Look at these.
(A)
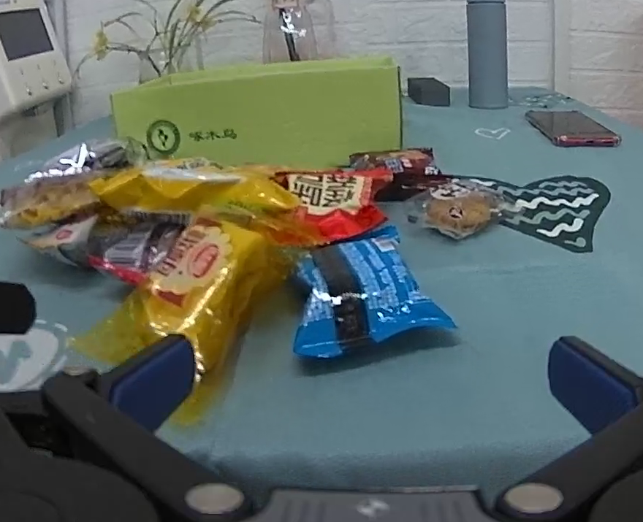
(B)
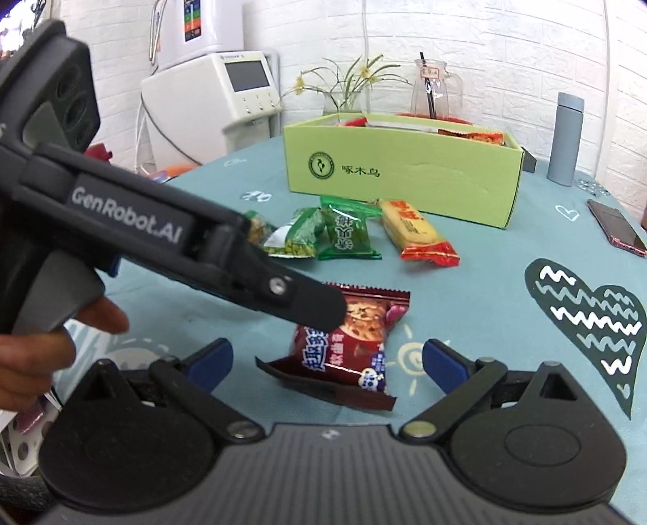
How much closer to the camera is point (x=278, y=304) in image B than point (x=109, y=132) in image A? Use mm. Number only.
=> 723
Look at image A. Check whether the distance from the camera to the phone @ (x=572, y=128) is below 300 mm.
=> no
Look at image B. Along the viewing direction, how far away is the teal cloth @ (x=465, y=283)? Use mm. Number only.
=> 225
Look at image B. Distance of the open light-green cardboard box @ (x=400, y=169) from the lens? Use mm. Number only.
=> 313
